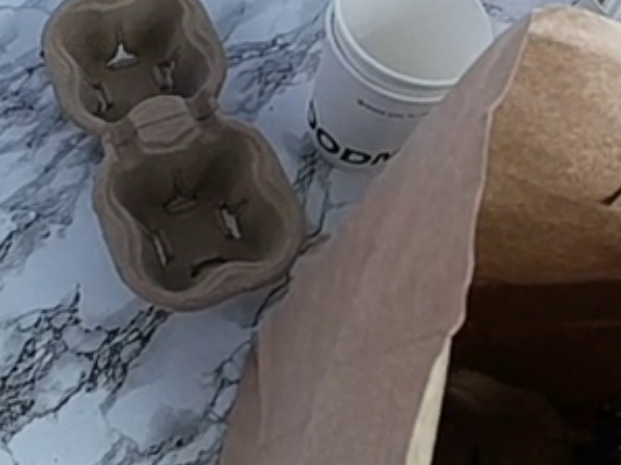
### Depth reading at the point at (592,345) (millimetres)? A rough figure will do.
roughly 278 mm

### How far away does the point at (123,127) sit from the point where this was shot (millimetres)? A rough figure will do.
roughly 388 mm

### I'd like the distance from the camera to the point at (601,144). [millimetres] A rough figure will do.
roughly 158 mm

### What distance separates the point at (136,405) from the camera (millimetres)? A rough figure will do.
roughly 372 mm

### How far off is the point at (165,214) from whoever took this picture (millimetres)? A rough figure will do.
roughly 410 mm

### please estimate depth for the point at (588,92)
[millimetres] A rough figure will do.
roughly 143 mm

